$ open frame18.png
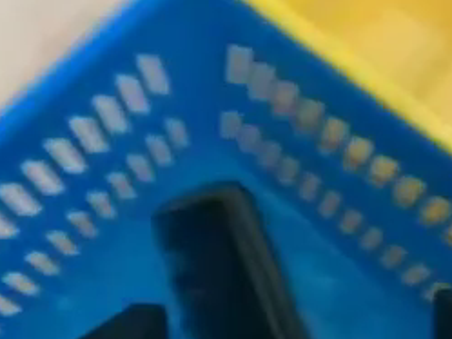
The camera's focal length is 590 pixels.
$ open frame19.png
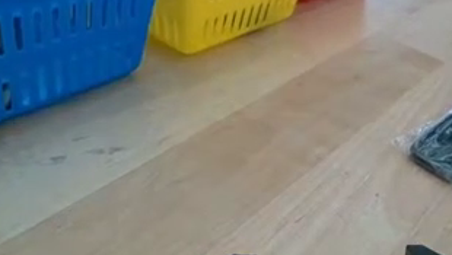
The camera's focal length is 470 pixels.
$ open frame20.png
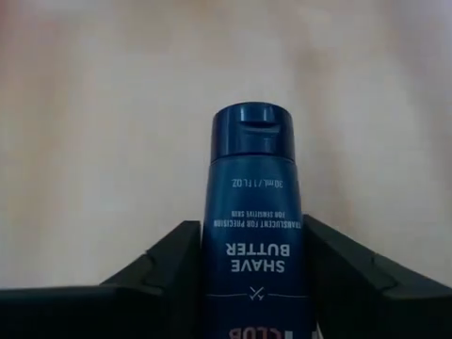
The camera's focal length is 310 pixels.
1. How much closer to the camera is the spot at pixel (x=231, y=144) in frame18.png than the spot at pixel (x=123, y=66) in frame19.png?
5.9 centimetres
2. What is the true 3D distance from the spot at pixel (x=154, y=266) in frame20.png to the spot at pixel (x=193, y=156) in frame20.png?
8.3 centimetres
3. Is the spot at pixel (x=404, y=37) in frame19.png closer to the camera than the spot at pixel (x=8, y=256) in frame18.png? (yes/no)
no
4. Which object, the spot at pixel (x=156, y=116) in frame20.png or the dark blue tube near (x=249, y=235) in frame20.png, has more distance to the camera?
the spot at pixel (x=156, y=116) in frame20.png
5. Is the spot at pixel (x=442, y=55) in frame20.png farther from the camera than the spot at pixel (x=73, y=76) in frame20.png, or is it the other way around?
the spot at pixel (x=73, y=76) in frame20.png
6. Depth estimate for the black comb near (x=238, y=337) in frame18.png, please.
14.6 centimetres
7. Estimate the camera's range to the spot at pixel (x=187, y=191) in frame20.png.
14.1 centimetres
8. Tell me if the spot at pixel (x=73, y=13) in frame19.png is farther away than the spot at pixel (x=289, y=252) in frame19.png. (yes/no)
yes
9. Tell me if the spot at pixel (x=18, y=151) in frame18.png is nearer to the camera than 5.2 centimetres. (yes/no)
no
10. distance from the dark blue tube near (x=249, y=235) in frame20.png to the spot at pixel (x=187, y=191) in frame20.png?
6.2 centimetres
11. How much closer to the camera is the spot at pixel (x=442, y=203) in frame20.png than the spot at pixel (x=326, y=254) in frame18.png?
4.4 centimetres
